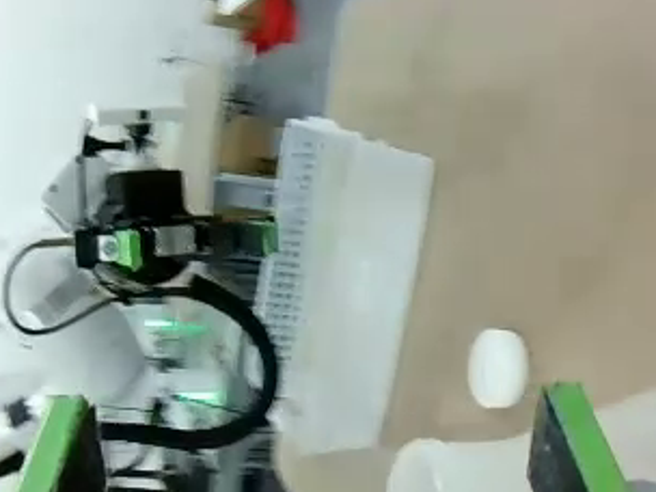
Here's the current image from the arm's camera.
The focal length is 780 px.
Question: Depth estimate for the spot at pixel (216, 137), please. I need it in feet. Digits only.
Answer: 5.4

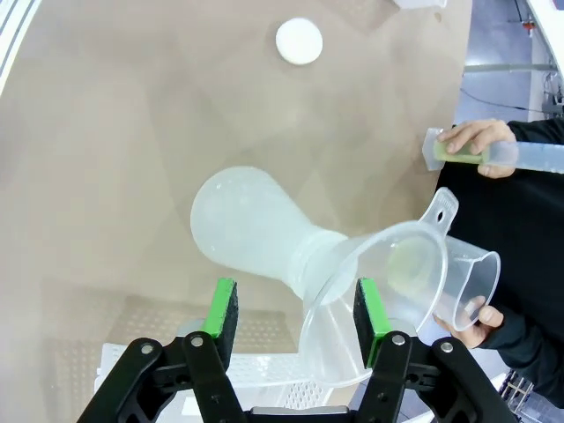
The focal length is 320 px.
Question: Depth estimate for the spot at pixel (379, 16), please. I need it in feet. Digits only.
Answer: 1.2

